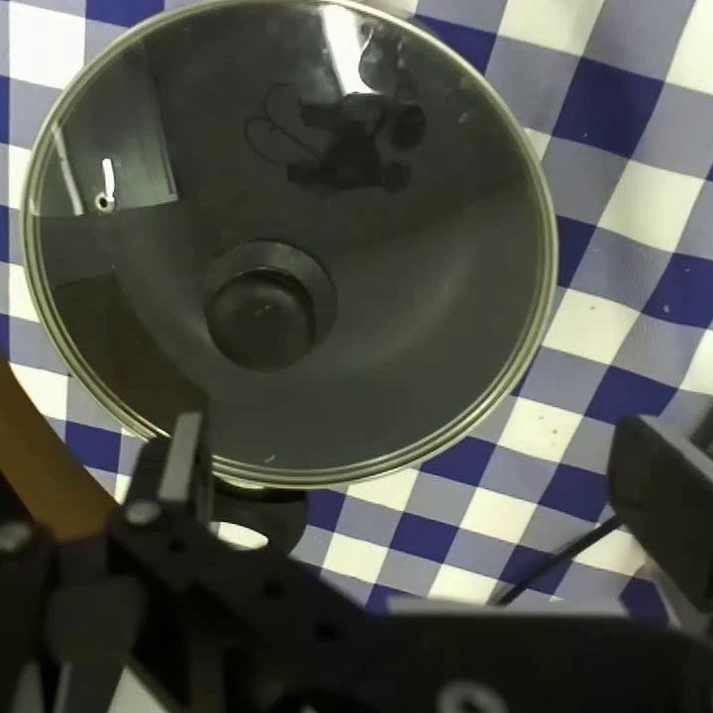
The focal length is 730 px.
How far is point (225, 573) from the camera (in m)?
0.095
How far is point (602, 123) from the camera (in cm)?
37.6
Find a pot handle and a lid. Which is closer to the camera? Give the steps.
Pot handle: at (275, 520), depth ≈ 41.1 cm
Lid: at (429, 307), depth ≈ 33.0 cm
Comparison: 33.0 < 41.1
Answer: lid
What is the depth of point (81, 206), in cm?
33.7
